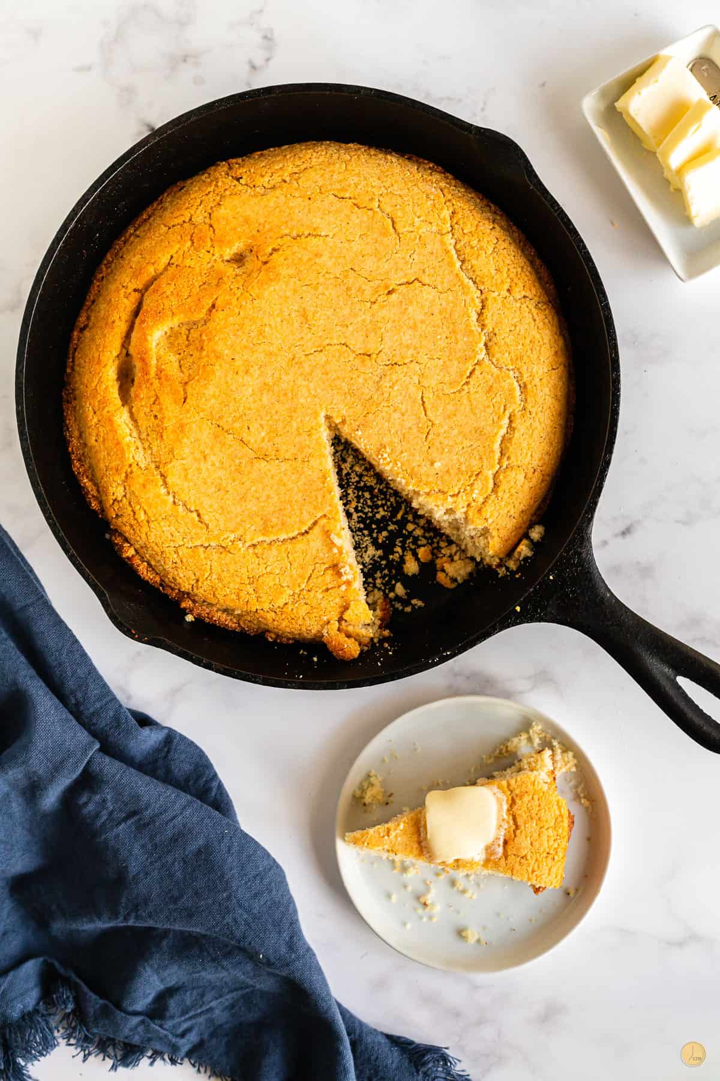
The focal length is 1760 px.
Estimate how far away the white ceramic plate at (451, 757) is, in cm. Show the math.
Opposite edges: (473, 696), (473, 974)
Physical span ≈ 12.8 cm
Apparent span = 974 − 696 = 278 px
Depth = focal length × physical span / apparent span = 1760 × 12.8 / 278 = 81.0 cm
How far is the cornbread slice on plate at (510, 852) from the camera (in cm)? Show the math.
Opposite edges: (349, 832), (562, 882)
Physical span ≈ 9.8 cm
Apparent span = √((562 − 349)² + (882 − 832)²) = 219 px
Depth = focal length × physical span / apparent span = 1760 × 9.8 / 219 = 78.8 cm
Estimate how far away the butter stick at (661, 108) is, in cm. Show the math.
Opposite edges: (631, 129), (689, 71)
Physical span ≈ 3.6 cm
Apparent span = √((689 − 631)² + (129 − 71)²) = 82 px
Depth = focal length × physical span / apparent span = 1760 × 3.6 / 82 = 77.3 cm
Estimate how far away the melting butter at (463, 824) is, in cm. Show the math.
Opposite edges: (423, 809), (503, 809)
Physical span ≈ 3.5 cm
Apparent span = 503 − 423 = 80 px
Depth = focal length × physical span / apparent span = 1760 × 3.5 / 80 = 77.0 cm
